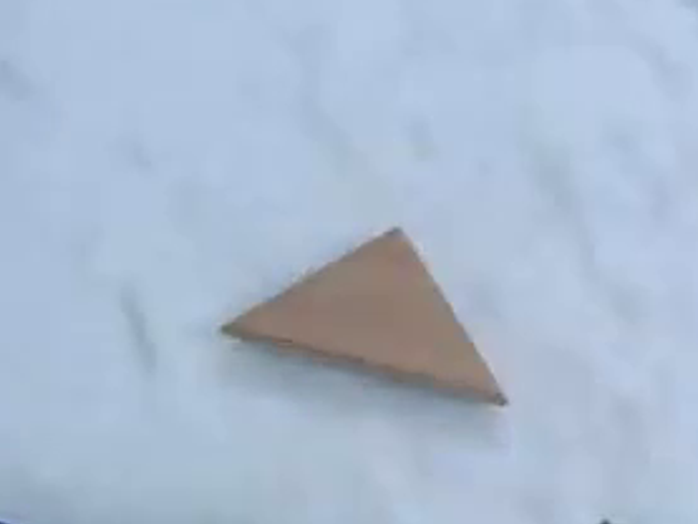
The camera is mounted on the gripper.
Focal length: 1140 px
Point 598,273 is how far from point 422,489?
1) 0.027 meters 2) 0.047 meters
2
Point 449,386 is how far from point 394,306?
0.016 meters
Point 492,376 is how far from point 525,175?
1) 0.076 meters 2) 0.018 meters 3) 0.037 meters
3
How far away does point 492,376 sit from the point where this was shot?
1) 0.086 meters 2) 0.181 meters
2
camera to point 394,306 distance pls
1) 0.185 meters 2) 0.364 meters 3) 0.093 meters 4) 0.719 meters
1
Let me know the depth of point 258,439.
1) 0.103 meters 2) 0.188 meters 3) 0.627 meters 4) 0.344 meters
2
